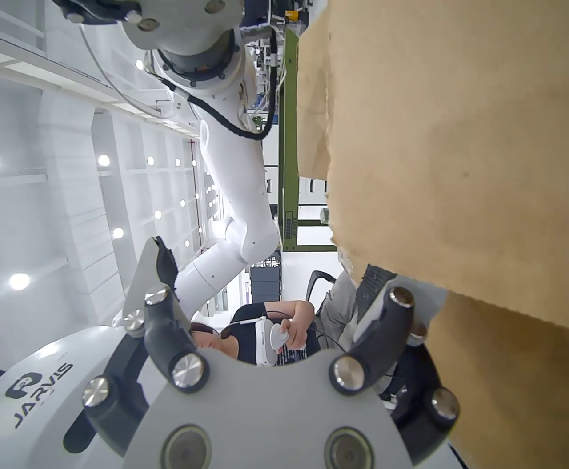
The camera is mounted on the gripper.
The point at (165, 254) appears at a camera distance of 0.104 m.
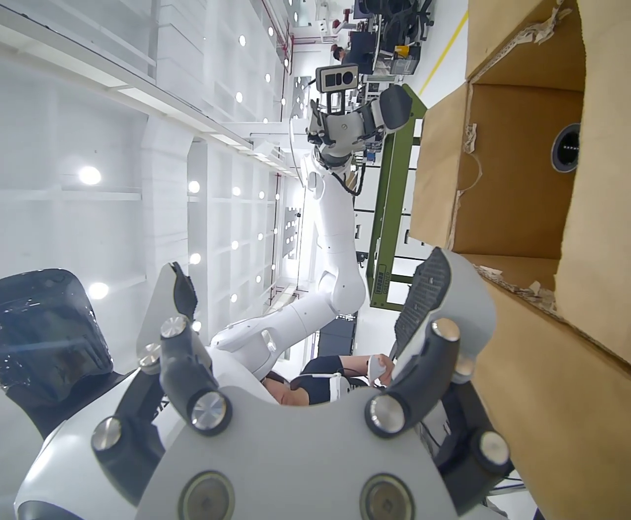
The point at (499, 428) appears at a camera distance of 0.181 m.
